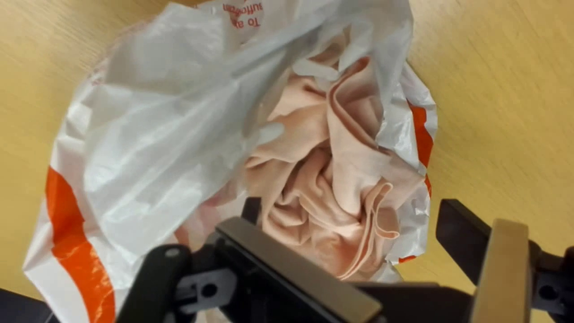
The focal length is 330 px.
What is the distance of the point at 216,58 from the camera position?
0.457 ft

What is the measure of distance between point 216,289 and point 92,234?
0.486ft

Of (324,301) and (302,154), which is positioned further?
(302,154)

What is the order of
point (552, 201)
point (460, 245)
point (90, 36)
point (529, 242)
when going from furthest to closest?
1. point (552, 201)
2. point (90, 36)
3. point (460, 245)
4. point (529, 242)

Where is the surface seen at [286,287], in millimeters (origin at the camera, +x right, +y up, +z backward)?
(0, -31, -82)

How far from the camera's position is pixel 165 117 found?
13.1 centimetres

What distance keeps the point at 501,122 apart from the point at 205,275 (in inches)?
11.72

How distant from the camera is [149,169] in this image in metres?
0.139

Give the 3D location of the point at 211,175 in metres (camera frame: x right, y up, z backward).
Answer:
(-0.035, -0.005, -0.149)

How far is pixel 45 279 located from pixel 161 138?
155 mm

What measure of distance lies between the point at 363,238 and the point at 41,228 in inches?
8.28

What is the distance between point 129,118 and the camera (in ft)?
0.431

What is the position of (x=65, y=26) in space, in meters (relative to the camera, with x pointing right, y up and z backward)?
(-0.174, 0.107, -0.257)

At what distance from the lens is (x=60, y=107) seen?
30.6 cm

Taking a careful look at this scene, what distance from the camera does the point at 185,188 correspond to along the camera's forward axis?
14.7 cm

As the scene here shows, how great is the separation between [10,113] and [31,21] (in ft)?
0.348

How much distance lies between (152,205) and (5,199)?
37.0 centimetres

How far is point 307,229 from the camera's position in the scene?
9.50 inches

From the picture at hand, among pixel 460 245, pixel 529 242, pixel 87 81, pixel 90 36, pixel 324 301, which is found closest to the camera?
pixel 324 301

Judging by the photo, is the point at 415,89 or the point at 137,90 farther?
the point at 415,89

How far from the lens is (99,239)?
213mm

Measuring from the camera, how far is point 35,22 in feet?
0.840

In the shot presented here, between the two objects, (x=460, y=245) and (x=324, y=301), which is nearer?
(x=324, y=301)
